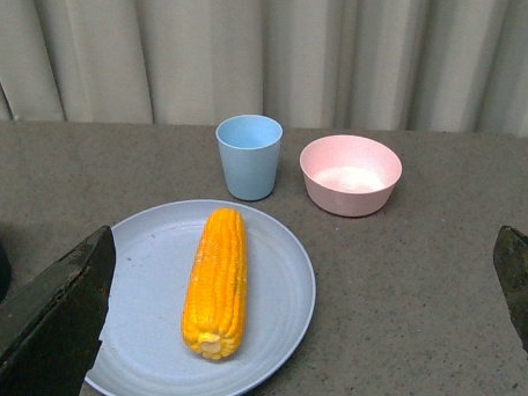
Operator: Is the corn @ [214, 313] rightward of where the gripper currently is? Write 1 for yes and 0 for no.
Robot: 0
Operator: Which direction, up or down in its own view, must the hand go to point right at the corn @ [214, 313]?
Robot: down
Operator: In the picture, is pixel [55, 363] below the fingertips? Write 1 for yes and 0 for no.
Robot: 1
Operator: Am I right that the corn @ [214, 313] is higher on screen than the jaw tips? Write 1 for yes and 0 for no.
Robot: 0
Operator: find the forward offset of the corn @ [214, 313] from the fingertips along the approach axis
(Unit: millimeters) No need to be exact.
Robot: about 165 mm
